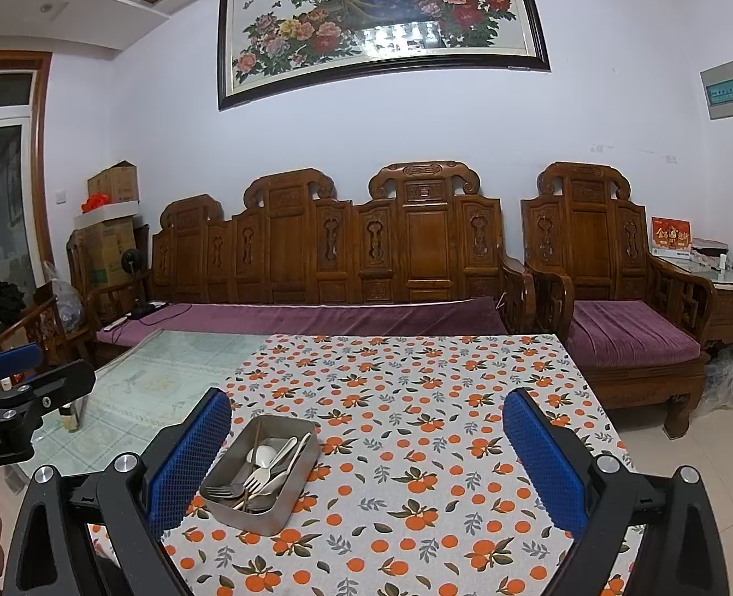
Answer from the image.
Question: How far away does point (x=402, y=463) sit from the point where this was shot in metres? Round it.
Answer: 0.5

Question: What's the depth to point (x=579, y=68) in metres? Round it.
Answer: 1.1

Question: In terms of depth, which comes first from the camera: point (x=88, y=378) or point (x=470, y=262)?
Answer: point (x=88, y=378)

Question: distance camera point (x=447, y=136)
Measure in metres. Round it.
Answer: 1.4

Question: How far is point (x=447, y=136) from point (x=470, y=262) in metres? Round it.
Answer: 0.6

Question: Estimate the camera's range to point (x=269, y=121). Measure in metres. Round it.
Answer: 1.6

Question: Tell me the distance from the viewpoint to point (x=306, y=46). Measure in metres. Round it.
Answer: 1.4

